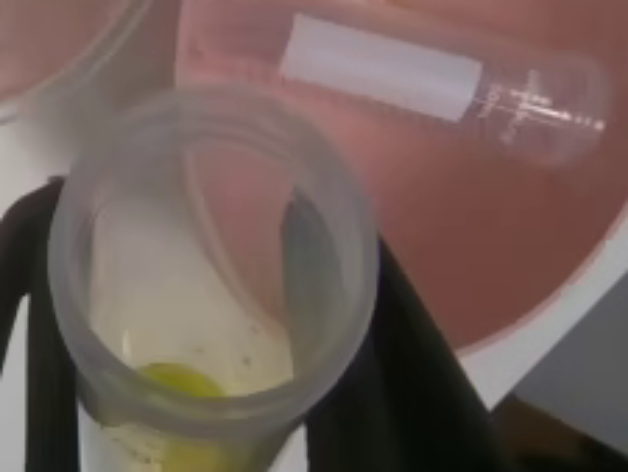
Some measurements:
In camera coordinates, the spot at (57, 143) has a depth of 24.1 cm.
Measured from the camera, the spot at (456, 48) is 24.5 cm away.
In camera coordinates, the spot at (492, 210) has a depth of 27.2 cm.
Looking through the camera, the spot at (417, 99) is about 24.4 cm away.
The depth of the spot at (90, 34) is 23.8 cm.
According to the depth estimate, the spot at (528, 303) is 25.4 cm from the camera.
